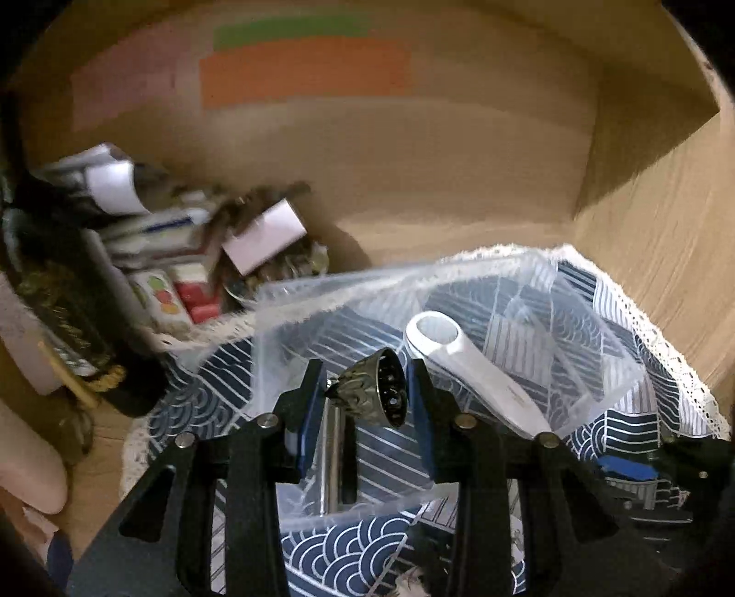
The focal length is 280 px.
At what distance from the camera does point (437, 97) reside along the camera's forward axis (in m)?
0.240

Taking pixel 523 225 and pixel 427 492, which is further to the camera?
pixel 523 225

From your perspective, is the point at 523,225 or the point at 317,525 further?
the point at 523,225

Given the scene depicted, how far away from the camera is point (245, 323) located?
0.233 metres

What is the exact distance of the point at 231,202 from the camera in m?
0.226

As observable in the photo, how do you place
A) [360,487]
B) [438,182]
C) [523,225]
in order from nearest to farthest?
1. [360,487]
2. [438,182]
3. [523,225]

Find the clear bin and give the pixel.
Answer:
(598, 348)

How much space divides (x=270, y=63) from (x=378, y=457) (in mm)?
345

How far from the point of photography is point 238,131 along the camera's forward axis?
0.223 meters

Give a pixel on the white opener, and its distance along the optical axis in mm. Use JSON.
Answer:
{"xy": [464, 363], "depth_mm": 199}

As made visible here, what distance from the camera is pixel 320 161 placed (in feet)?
0.879

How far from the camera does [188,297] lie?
208mm

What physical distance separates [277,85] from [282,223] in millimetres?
141

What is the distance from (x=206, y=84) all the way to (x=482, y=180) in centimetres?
33.7

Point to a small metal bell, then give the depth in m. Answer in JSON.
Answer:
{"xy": [374, 391], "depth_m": 0.115}

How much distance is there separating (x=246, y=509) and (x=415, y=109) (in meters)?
0.327

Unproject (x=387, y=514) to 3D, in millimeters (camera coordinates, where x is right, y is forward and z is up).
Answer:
(13, 141, -139)

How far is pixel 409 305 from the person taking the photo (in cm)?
28.8

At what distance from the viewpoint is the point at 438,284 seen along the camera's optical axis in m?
0.312

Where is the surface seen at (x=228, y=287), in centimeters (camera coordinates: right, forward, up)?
(-12.8, 23.9, 0.9)
